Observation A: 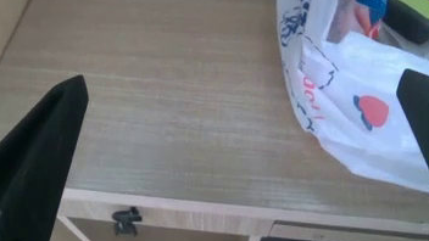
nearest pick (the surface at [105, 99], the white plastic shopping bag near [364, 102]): The white plastic shopping bag near [364, 102]
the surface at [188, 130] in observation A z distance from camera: 15.4 inches
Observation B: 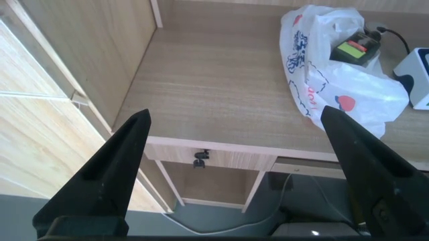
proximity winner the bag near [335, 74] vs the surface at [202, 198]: The bag near [335, 74]
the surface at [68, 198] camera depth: 2.9 inches
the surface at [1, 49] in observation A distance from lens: 17.1 inches
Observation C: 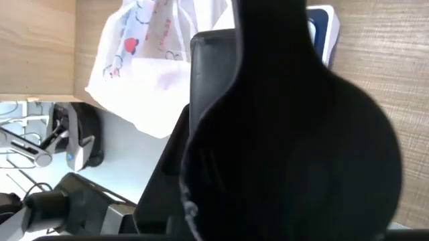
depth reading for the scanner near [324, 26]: 10.1 inches
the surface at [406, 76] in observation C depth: 9.5 inches
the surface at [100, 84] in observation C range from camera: 14.0 inches
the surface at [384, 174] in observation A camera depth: 13.7 inches
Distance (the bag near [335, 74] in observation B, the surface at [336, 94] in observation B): 1.3 inches
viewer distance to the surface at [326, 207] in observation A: 14.0 inches
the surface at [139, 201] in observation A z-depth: 14.5 inches
